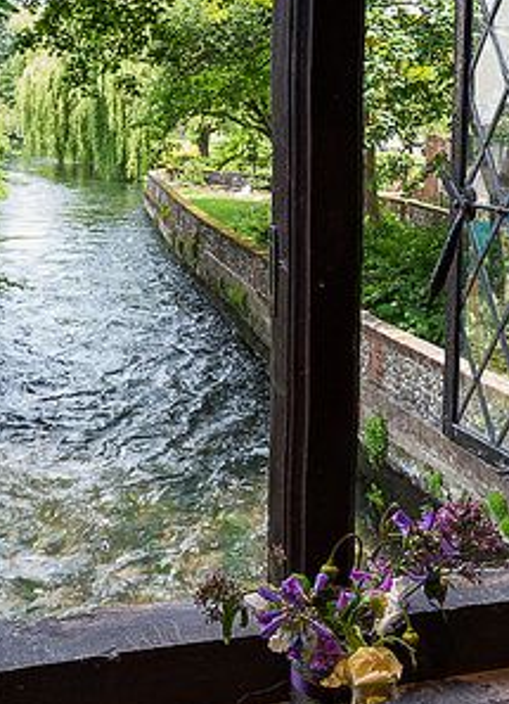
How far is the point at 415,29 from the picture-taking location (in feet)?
24.4

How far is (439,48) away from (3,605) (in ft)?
15.8

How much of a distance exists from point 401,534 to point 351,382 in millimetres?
221

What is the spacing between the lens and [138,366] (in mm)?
9019

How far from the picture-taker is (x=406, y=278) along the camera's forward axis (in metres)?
8.01

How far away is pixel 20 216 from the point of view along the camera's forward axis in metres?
17.9

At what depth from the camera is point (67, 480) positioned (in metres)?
6.57

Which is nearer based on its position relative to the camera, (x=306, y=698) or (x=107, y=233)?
(x=306, y=698)

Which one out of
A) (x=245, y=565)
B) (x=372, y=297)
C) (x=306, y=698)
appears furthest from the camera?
(x=372, y=297)

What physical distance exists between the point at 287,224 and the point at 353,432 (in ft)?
1.00

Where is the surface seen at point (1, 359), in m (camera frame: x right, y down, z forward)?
(-2.11, 0.05, 9.01)

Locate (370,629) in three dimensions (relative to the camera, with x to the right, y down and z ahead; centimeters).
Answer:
(15, 35, 137)

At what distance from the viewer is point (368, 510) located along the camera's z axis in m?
6.27

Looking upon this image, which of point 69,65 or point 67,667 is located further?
point 69,65

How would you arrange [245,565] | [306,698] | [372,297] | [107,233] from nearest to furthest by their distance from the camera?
[306,698], [245,565], [372,297], [107,233]

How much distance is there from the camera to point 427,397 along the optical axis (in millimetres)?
5545

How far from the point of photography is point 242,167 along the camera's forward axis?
12.0 metres

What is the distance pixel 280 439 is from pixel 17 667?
1.49 ft

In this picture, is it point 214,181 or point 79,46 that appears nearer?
point 79,46

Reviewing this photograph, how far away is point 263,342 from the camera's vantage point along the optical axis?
933cm

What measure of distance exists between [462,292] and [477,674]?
1.57m

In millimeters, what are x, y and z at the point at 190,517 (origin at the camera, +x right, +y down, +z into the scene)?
(-355, 928, 6051)

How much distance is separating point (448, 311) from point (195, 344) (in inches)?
261
